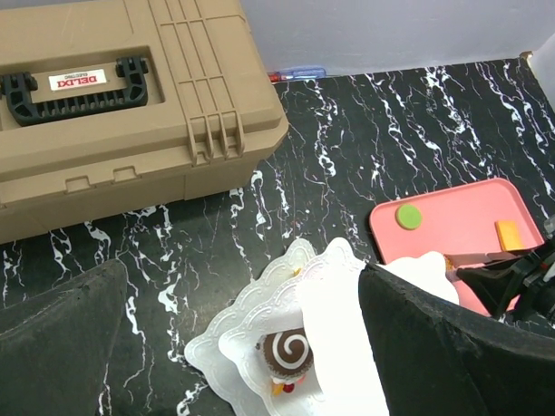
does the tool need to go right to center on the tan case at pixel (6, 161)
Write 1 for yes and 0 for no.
0
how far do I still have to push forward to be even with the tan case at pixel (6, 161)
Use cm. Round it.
Approx. 20 cm
